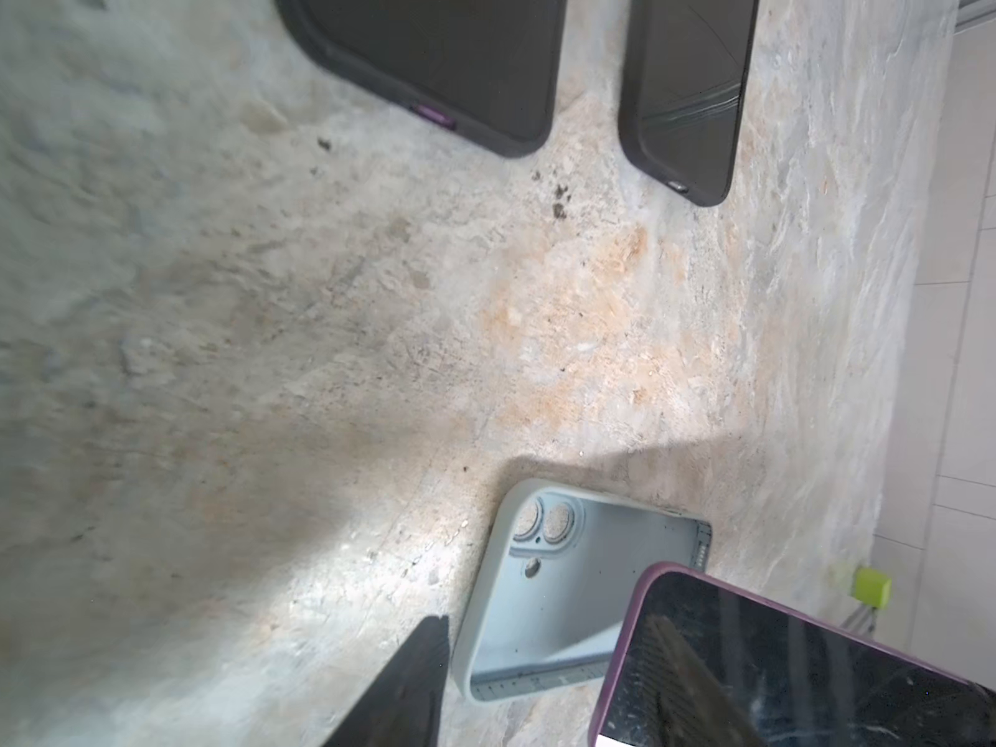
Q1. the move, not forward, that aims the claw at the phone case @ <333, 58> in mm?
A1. You'd go 47 mm left and 110 mm up.

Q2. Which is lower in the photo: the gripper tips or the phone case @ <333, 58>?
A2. The gripper tips are lower in the photo.

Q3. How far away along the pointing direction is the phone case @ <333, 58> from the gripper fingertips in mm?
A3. Roughly 57 mm ahead of the tips.

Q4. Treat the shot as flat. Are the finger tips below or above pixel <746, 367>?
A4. In the shot, the finger tips are below pixel <746, 367>.

